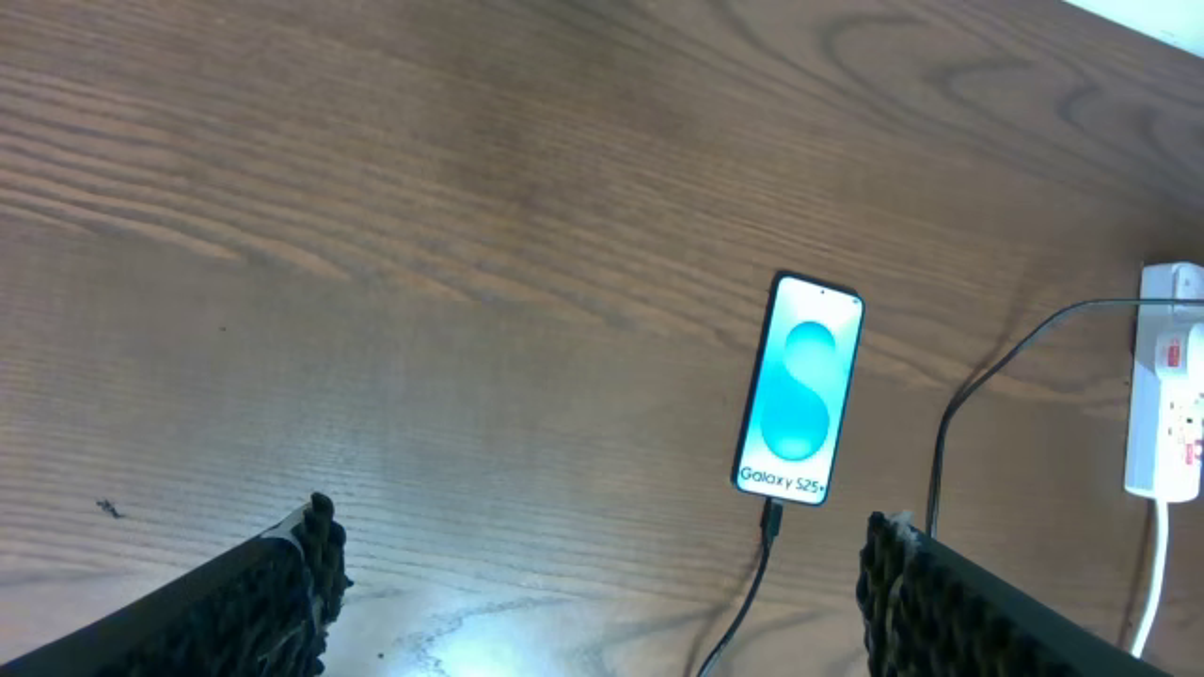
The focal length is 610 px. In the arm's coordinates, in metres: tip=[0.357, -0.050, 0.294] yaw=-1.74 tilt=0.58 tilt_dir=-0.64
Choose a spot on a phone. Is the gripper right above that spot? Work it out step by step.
Phone: pixel (783, 463)
Where the gripper would land: (466, 417)
Offset right in the image ≈ 0.221 m
Offset up in the image ≈ -0.035 m
Image right, in the arm's axes = (cos(yaw), sin(yaw)) = (cos(-1.74), sin(-1.74)) = (-0.168, -0.986)
Image up, in the arm's axes = (-sin(yaw), cos(yaw)) = (0.986, -0.168)
Move = offset right × image right + offset up × image up = 0.221 × (-0.168, -0.986) + (-0.035) × (0.986, -0.168) = (-0.072, -0.212) m
Target = tip + move = (0.357, -0.050) + (-0.072, -0.212) = (0.285, -0.262) m
Length of the move = √((-0.072)² + (-0.212)²) = 0.224 m
Lined up (within 0.02 m)? 0.224 ≥ 0.02, so no
